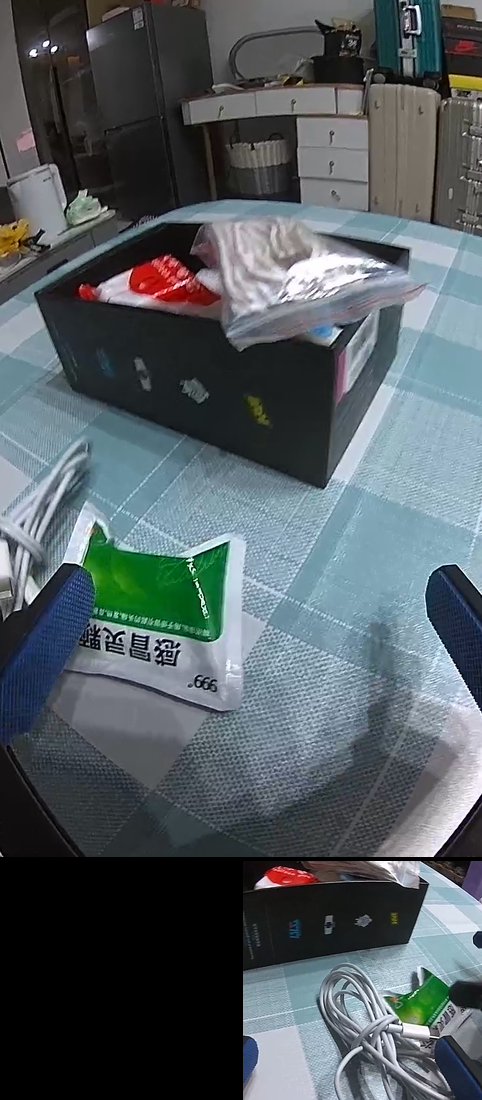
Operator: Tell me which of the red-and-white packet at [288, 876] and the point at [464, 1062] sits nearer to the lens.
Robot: point at [464, 1062]
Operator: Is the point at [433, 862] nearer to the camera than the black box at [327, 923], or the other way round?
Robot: black box at [327, 923]
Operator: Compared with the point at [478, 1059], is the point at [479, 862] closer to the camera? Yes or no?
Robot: No.
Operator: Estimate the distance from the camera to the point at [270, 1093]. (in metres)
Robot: 0.108
